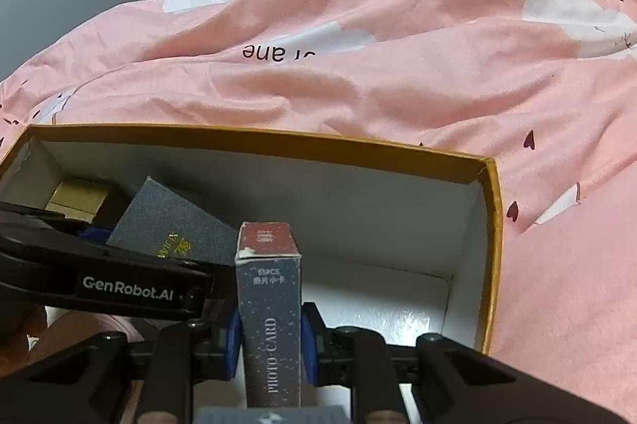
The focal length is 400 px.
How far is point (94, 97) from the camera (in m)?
0.380
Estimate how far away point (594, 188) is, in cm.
20.6
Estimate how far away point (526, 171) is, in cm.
23.8
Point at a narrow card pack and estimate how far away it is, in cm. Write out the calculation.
Location: (272, 314)
Opposite edges: (239, 315), (301, 314)
Span in the image = sqrt((301 - 239)**2 + (315 - 314)**2) = 62 px
Real span ~ 1.8 cm
Depth = focal length * real span / span in the image = 400 * 1.8 / 62 = 11.6 cm
